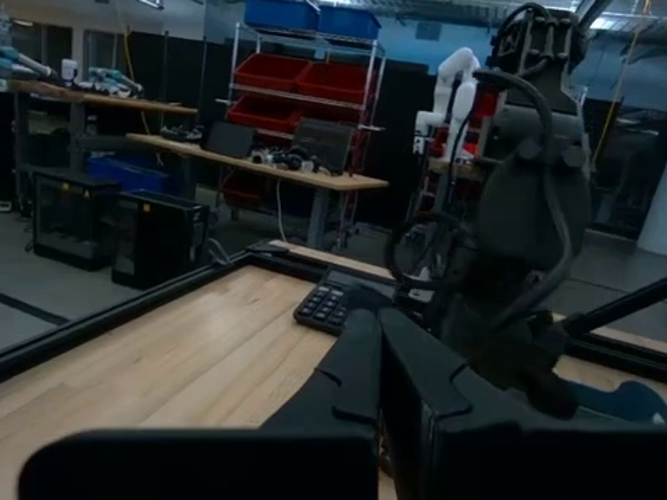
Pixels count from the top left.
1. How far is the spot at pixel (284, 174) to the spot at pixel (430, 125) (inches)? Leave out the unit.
35.8
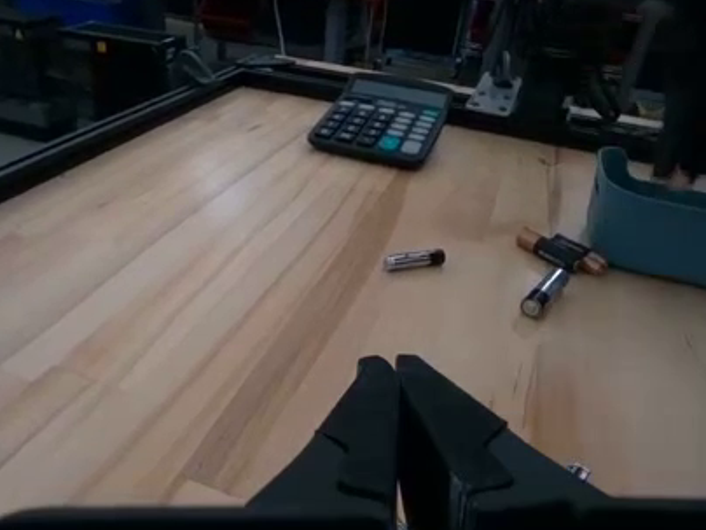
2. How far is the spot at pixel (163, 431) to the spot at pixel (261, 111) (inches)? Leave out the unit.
18.4
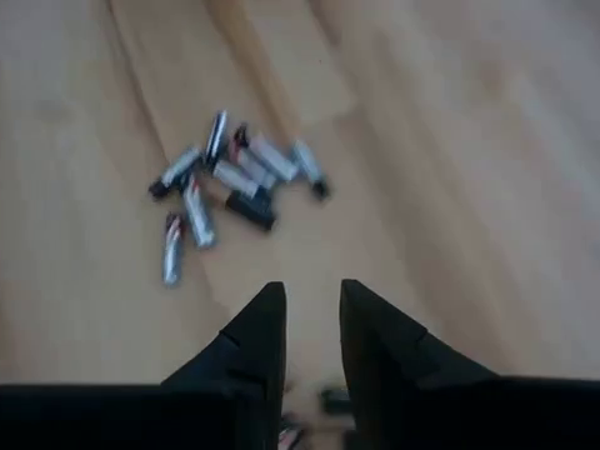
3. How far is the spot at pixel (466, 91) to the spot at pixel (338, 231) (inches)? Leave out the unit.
5.3
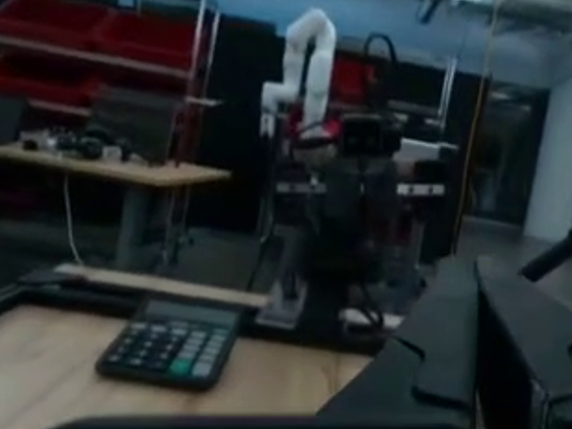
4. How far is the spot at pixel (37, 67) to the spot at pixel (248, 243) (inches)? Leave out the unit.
61.6
